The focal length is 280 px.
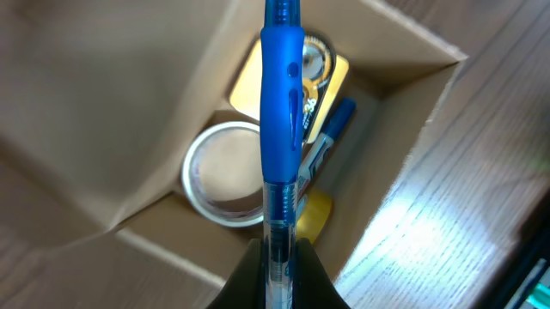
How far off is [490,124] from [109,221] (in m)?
0.34

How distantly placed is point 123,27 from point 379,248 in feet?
0.92

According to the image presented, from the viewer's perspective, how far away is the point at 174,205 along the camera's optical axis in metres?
0.23

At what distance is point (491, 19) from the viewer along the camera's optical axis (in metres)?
0.26

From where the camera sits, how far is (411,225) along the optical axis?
0.28 metres

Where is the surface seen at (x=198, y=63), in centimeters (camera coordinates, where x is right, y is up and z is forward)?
(-4.5, 5.2, 15.9)

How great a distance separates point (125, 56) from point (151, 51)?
1.7cm

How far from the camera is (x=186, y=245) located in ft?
0.61

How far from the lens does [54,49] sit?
6.73 inches

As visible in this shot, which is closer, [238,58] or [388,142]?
[388,142]

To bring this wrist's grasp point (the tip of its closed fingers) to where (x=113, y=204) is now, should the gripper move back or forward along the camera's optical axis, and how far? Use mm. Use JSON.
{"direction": "forward", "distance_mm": 66}

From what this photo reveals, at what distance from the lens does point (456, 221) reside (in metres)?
0.28

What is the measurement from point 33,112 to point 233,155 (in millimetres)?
143

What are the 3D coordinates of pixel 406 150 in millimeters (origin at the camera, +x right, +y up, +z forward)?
(81, 3, 174)

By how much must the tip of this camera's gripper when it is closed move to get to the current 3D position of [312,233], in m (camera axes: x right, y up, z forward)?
(0.028, -0.026, 0.119)

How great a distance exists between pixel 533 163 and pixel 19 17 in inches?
17.46

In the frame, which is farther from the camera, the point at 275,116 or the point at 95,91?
the point at 95,91

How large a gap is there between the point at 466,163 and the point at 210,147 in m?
0.25

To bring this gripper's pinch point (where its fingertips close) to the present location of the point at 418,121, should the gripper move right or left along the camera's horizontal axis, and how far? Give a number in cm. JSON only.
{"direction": "right", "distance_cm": 9.2}

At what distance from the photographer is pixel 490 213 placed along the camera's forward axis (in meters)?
0.28

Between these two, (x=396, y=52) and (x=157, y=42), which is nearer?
(x=157, y=42)

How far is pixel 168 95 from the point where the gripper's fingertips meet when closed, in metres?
0.11

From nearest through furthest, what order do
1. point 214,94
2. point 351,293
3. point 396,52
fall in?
point 396,52 < point 214,94 < point 351,293

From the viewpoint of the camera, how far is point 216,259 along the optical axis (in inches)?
7.49

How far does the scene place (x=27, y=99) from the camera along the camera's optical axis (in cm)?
17.2

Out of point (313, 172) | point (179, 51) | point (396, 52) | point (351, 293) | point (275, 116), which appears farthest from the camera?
point (351, 293)

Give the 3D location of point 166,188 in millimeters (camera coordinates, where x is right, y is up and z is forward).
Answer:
(-92, -28, 232)
